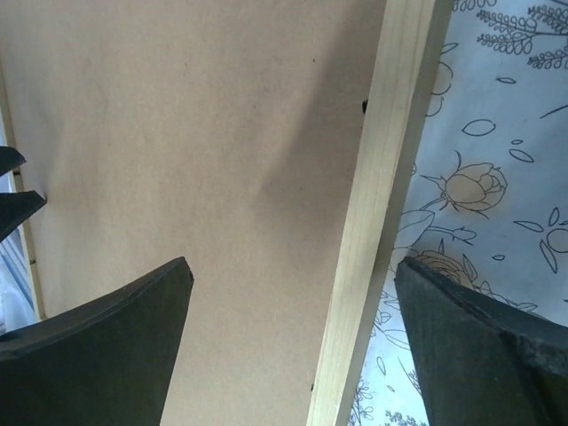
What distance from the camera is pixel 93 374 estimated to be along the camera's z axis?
80 millimetres

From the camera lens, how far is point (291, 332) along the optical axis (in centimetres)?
19.2

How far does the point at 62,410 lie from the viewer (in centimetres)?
7.0

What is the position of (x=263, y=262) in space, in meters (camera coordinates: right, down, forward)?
(-0.010, 0.025, 0.193)

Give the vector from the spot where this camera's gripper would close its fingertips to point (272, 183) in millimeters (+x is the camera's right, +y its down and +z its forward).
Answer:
(-8, -34, 27)

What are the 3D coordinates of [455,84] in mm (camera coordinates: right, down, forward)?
(55, -41, 121)

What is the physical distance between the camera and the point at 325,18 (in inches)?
5.41

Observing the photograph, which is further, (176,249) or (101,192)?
(101,192)

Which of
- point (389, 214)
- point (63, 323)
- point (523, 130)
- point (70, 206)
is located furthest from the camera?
point (70, 206)

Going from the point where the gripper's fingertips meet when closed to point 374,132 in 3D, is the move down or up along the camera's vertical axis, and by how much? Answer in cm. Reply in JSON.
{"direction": "up", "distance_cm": 4.8}

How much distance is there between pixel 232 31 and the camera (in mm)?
169

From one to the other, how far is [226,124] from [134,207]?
0.373ft

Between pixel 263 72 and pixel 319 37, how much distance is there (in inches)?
1.31

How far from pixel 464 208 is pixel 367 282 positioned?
0.151 ft

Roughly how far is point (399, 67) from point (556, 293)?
8.7cm

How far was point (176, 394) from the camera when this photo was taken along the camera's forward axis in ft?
0.96

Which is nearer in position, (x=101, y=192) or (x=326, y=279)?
(x=326, y=279)

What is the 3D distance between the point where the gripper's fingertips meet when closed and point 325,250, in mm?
23

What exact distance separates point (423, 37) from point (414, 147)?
3.5 centimetres

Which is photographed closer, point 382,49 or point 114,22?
point 382,49

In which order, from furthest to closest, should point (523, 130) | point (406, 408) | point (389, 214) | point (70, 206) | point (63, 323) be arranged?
point (70, 206)
point (406, 408)
point (389, 214)
point (523, 130)
point (63, 323)

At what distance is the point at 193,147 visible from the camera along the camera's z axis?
0.679 ft

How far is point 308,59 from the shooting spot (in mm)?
148

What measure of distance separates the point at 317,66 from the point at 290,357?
0.14 metres

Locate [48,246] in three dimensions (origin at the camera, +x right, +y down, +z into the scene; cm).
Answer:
(-24.5, 3.5, 40.4)

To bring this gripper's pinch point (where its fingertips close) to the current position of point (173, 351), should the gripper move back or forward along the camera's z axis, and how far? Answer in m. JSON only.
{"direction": "back", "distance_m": 0.018}

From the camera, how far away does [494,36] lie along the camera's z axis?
0.11m
